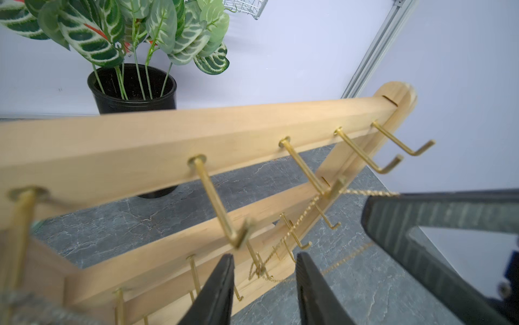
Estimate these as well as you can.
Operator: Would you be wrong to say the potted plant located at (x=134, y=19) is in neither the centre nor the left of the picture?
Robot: Yes.
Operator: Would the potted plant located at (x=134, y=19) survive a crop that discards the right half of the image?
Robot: Yes.
